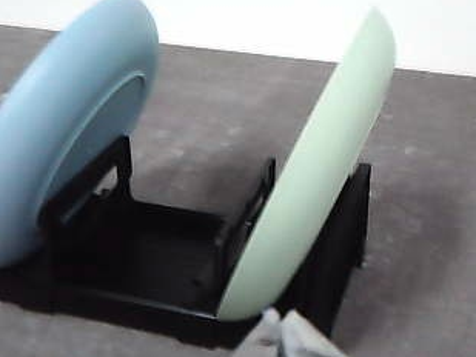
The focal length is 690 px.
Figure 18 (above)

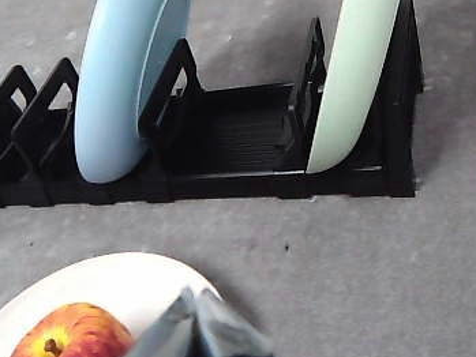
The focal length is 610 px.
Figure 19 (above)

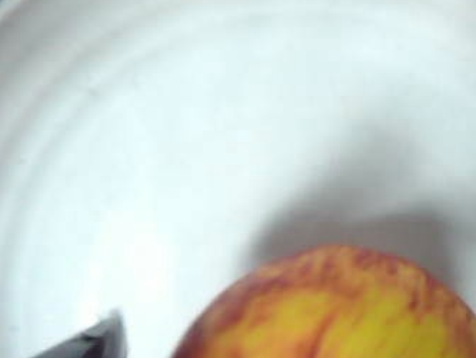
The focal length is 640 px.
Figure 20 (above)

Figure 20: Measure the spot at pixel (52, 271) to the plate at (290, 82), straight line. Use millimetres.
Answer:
80
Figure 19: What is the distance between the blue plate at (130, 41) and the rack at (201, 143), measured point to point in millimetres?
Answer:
154
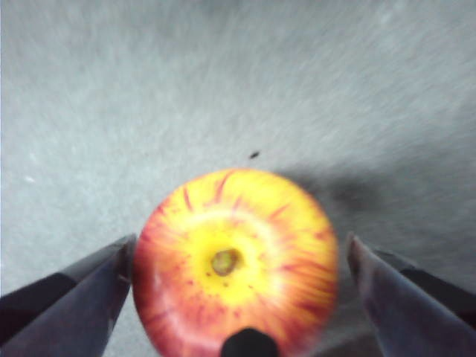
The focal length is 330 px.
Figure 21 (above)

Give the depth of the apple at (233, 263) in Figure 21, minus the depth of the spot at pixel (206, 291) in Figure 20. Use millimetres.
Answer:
-73
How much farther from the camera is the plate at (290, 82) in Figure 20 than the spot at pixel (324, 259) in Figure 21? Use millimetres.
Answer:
63
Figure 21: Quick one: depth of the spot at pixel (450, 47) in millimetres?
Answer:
165
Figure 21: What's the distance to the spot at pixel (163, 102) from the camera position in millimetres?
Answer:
171
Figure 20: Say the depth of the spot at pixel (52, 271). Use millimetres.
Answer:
177
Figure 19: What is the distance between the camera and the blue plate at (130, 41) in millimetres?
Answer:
366
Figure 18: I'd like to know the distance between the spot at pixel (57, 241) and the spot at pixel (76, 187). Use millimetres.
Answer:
35
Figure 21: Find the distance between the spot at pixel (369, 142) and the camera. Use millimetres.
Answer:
162
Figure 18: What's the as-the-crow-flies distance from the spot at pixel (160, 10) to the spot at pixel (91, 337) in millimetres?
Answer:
532
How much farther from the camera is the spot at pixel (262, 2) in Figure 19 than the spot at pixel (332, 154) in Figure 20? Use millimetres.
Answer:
490
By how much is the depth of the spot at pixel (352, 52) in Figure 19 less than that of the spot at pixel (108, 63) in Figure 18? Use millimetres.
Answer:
76
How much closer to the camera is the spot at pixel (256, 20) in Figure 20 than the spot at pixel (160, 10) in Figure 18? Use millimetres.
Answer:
713
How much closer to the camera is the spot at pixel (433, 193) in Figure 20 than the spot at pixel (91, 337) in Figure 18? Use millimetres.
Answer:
273
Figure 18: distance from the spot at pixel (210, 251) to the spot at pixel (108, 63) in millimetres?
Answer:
164
